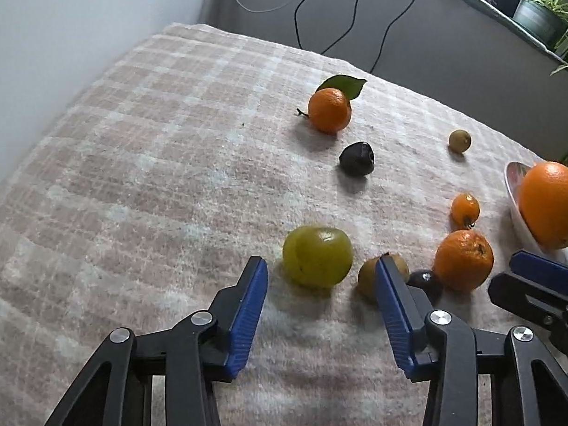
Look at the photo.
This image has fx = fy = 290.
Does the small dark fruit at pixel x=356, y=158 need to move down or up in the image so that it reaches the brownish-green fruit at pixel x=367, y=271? down
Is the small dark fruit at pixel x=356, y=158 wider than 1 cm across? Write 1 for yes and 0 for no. 1
